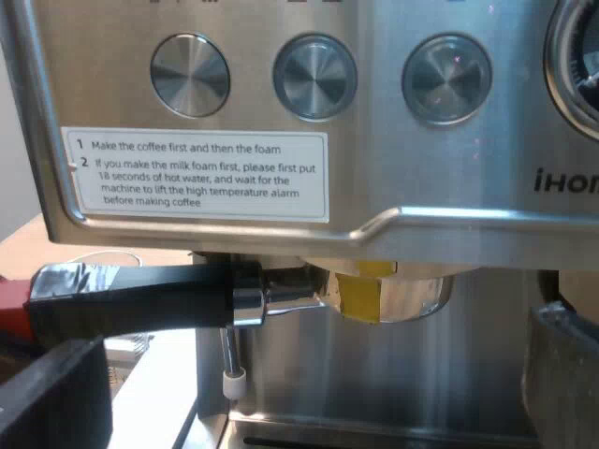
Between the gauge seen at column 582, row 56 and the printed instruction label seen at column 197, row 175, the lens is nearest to the gauge.
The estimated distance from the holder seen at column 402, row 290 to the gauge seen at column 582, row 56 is 4.0 inches.
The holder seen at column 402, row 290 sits 8.1 inches from the camera.
